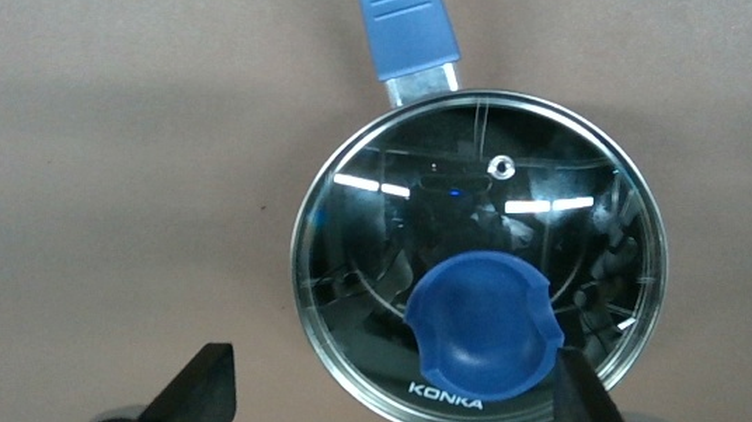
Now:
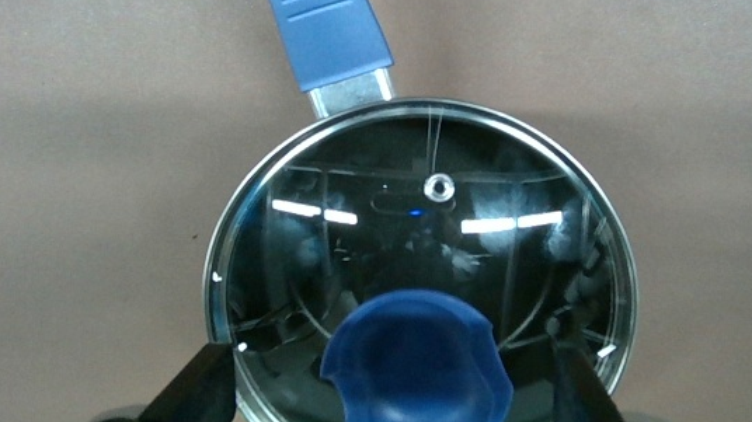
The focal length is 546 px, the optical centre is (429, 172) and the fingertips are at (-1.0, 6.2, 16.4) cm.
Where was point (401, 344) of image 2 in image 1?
[471, 296]
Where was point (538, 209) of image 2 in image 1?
[584, 189]
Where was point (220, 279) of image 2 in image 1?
[307, 241]
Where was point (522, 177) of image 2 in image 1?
[572, 163]
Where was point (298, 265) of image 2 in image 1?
[376, 231]
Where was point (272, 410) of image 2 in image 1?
[343, 356]
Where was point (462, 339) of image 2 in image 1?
[523, 294]
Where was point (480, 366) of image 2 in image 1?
[536, 317]
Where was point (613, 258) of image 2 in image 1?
[644, 238]
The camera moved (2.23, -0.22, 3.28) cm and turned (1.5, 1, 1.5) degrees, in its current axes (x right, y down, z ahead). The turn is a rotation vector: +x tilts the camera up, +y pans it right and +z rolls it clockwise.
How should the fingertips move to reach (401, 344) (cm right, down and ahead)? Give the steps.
Match in image 1: (471, 296)
Lens distortion: small
Without the rotation = (471, 296) rotated by (-1.5, -1, -1.5) degrees = (465, 310)
Shift in x = 465 - 401 = 64 px
Pixels from centre = 465 - 429 = 36 px
Depth = (focal length · move right - pixels from centre · move ahead) / shift = (546 · 2.23 - 36 · 3.28) / 64 = (1217.58 - 118.08) / 64 = 1099.5 / 64 = 17.2 cm
Right of the camera = (x - centre x) · depth / focal length = (401 - 429) · 17.2 / 546 = -0.9 cm
Down from the camera = (y - centre y) · depth / focal length = (344 - 172) · 17.2 / 546 = 5.4 cm
Offset = (right, down, depth) - fingertips = (-0.9, 5.4, 17.2) - (-1.0, 6.2, 16.4) = (0.1, -0.8, 0.8) cm
Between the fingers? maybe
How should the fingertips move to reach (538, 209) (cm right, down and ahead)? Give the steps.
Match in image 1: (584, 189)
Lens distortion: small
Without the rotation = (584, 189) rotated by (-1.5, -1, -1.5) degrees = (574, 199)
Shift in x = 574 - 538 = 36 px
Pixels from centre = 574 - 429 = 145 px
Depth = (focal length · move right - pixels from centre · move ahead) / shift = (546 · 2.23 - 145 · 3.28) / 36 = (1217.58 - 475.6) / 36 = 741.98 / 36 = 20.6 cm
Right of the camera = (x - centre x) · depth / focal length = (538 - 429) · 20.6 / 546 = 4.1 cm
Down from the camera = (y - centre y) · depth / focal length = (209 - 172) · 20.6 / 546 = 1.4 cm
Offset = (right, down, depth) - fingertips = (4.1, 1.4, 20.6) - (-1.0, 6.2, 16.4) = (5.1, -4.8, 4.2) cm
Between the fingers? no
